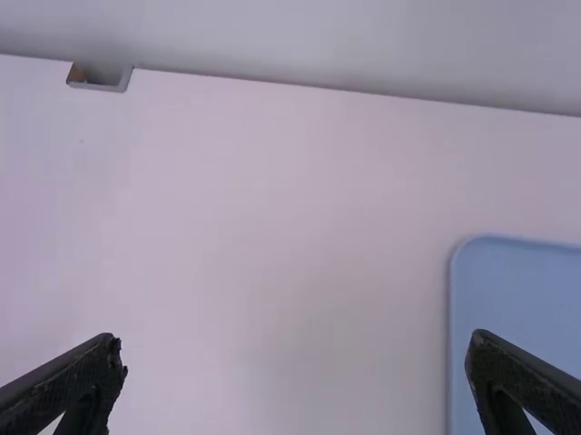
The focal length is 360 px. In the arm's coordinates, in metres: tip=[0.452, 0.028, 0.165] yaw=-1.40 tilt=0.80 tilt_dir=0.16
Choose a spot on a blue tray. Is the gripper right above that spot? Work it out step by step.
Blue tray: pixel (515, 287)
Going straight down, the gripper lands at: (293, 350)
Offset right in the picture ~ 0.186 m
Offset up in the picture ~ 0.048 m
Picture right, in the arm's axes = (cos(yaw), sin(yaw)) = (cos(-1.40), sin(-1.40)) = (0.170, -0.985)
Picture up, in the arm's axes = (-sin(yaw), cos(yaw)) = (0.985, 0.170)
Move = offset right * picture right + offset up * picture up = 0.186 * (0.170, -0.985) + 0.048 * (0.985, 0.170) = (0.079, -0.175) m
Target = tip + move = (0.452, 0.028) + (0.079, -0.175) = (0.531, -0.147) m
Length of the move = sqrt(0.079**2 + (-0.175)**2) = 0.192 m
Lined up (within 0.02 m)? 0.192 >= 0.02, so no
